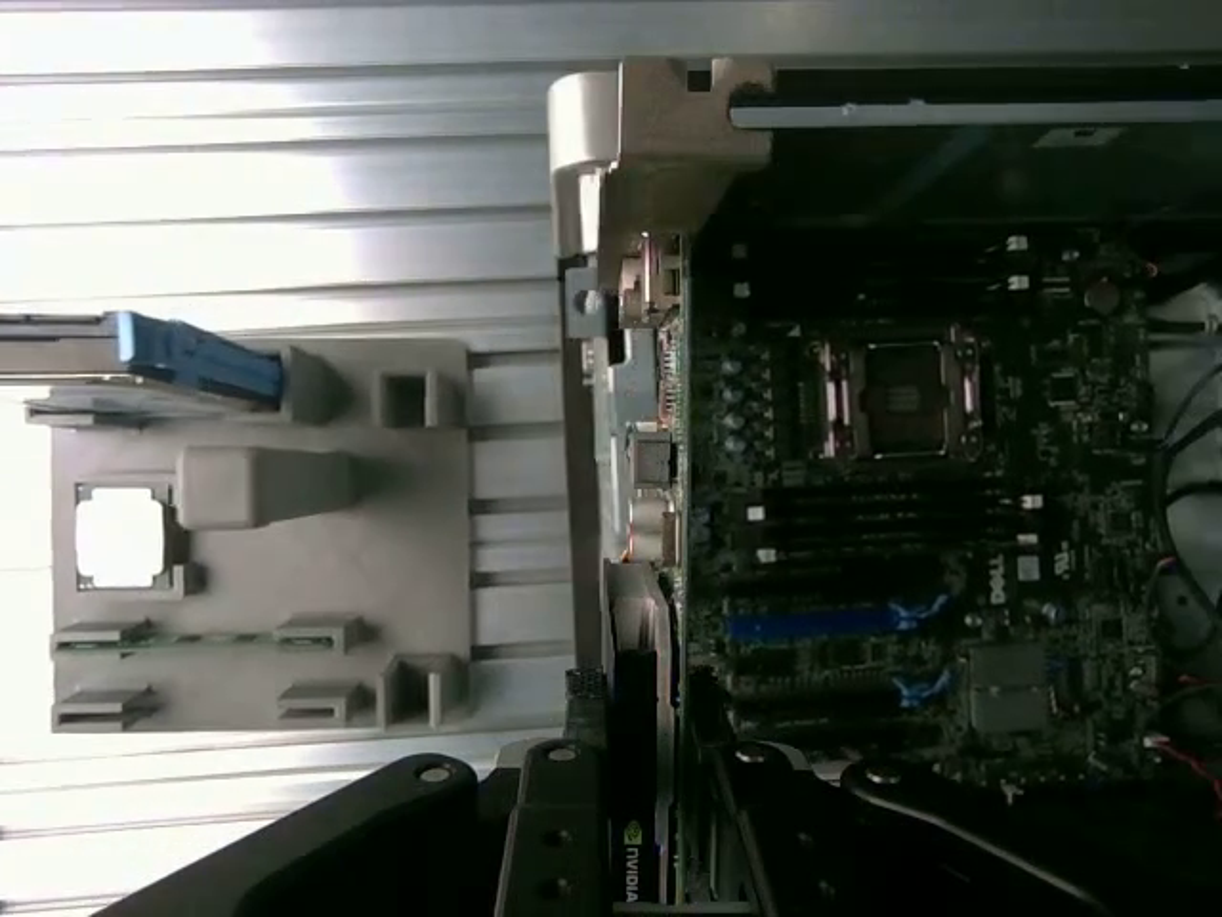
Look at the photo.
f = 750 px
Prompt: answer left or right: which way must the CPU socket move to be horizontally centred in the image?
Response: left

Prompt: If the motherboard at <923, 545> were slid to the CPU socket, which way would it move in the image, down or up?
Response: up

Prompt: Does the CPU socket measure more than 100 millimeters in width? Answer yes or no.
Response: no

